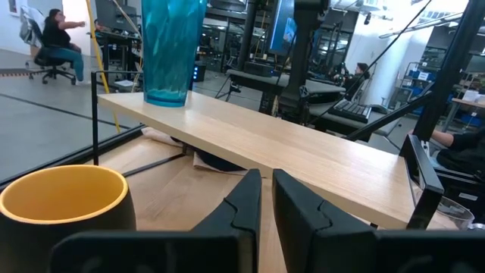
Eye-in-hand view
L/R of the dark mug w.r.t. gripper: left
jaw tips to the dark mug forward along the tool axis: 10.0 centimetres
